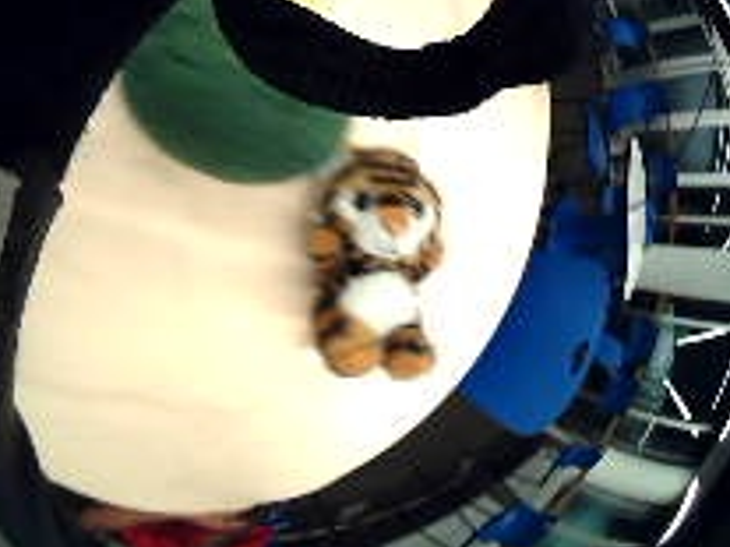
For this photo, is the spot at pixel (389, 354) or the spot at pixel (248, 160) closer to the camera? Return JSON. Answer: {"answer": "spot at pixel (248, 160)"}
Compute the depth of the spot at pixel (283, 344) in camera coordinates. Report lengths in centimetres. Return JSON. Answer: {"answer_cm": 21.3}
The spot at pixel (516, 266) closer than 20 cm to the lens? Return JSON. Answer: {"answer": false}
